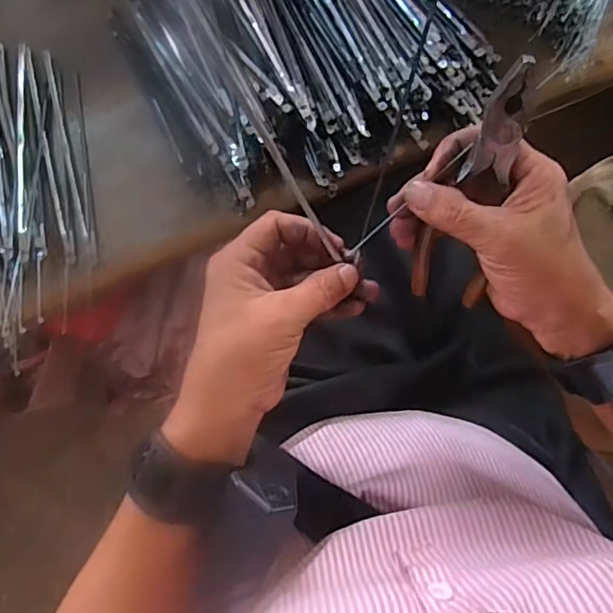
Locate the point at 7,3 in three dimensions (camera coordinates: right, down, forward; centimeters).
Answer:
(-27.0, -27.5, 48.2)

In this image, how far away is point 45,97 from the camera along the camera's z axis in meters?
0.47

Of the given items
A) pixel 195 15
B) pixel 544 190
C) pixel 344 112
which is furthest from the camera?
pixel 195 15

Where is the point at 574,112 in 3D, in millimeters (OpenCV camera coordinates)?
(501, -363, 977)

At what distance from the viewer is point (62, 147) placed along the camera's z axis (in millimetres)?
466

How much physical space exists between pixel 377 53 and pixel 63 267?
0.994 ft

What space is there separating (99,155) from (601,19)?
17.03 inches

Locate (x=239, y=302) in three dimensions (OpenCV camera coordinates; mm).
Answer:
(-36, -4, 308)

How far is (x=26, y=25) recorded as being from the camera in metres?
0.48

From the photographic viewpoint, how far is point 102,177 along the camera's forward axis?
0.47m

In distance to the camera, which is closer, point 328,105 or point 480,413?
point 328,105

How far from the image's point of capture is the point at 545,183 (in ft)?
0.91

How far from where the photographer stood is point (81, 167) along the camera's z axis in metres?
0.47

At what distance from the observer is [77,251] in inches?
18.26

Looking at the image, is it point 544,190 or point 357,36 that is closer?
point 544,190

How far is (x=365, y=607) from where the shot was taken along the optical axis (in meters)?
0.27

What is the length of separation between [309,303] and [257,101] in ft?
0.63

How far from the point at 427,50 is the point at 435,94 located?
0.110 ft

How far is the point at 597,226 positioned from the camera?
0.60m

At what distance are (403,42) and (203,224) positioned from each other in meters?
0.22

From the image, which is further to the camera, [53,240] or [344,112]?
[53,240]

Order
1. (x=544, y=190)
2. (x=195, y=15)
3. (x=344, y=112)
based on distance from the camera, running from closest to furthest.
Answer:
(x=544, y=190) → (x=344, y=112) → (x=195, y=15)
